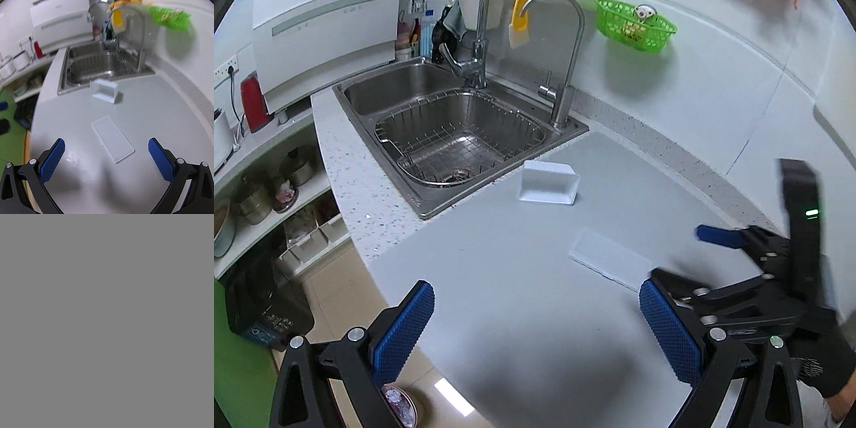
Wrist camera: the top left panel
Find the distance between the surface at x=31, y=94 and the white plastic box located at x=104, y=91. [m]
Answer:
1.275 meters.
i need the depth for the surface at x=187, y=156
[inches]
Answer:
6.3 inches.
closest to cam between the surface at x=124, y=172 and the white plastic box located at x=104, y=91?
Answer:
The surface at x=124, y=172.
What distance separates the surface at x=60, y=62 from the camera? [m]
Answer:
0.547 meters.
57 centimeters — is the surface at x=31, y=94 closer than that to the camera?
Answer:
No.
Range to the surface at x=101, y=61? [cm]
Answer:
61.3 centimeters.
